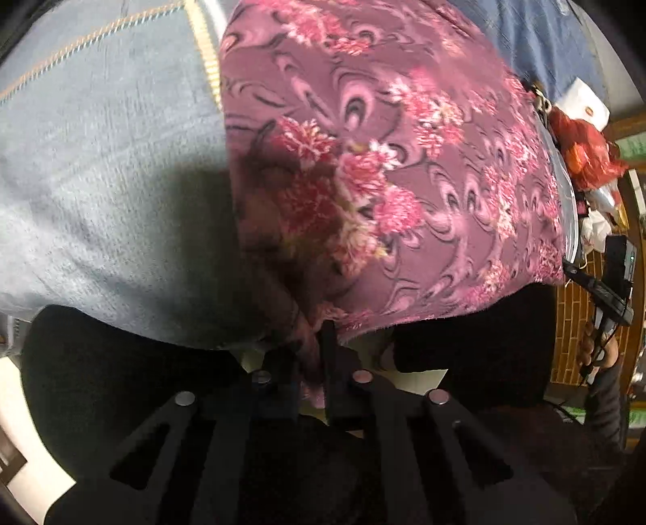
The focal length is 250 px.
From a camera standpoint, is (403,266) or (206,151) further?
(403,266)

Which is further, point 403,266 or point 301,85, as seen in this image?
point 403,266

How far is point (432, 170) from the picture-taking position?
0.369 feet

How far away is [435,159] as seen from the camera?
0.112 meters

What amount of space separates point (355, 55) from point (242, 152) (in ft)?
0.256

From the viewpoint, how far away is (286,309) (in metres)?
0.101

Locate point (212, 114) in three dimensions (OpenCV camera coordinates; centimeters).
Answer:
(-4.2, -6.2, 8.2)

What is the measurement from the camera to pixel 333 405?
0.070 meters

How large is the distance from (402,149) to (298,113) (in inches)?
2.03

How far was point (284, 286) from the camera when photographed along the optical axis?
4.09 inches

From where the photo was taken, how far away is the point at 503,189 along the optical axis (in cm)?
13.6

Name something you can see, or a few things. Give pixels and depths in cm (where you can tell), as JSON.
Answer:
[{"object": "red plastic bag", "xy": [586, 150]}, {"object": "white box", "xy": [586, 105]}, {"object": "maroon floral garment", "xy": [384, 170], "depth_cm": 10.4}, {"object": "grey blanket", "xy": [101, 162]}]

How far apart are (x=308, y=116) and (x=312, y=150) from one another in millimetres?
15

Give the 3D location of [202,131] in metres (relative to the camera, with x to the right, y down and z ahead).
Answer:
(-0.046, -0.054, 0.082)

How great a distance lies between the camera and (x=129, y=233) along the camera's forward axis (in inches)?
3.08

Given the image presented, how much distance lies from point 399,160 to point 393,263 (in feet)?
0.165

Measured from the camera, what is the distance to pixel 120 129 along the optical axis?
6.9cm
